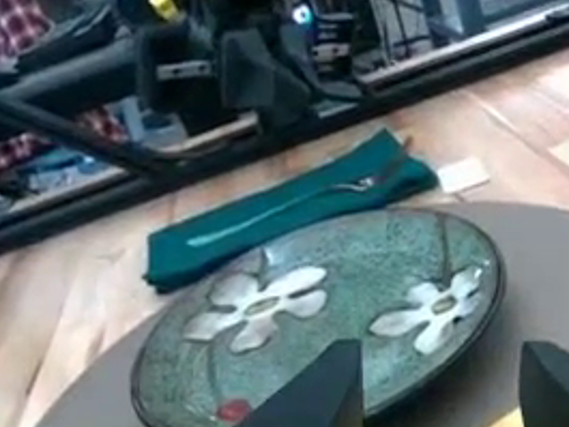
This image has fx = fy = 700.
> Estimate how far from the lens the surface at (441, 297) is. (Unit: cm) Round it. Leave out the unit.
37
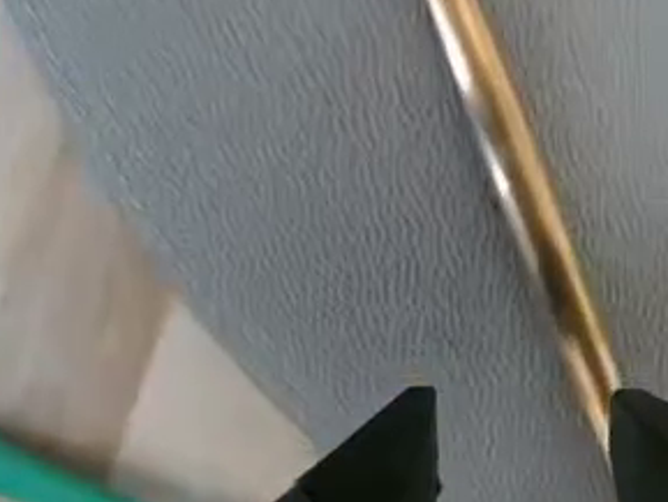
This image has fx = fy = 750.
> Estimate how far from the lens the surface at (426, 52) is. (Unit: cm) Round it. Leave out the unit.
11
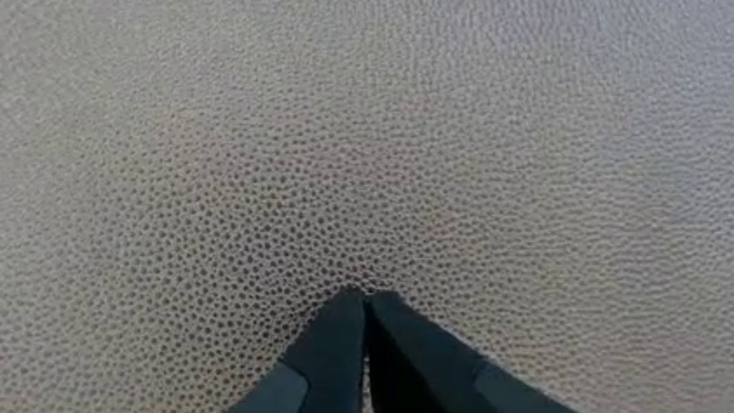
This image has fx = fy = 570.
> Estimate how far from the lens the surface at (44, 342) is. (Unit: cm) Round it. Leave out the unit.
9
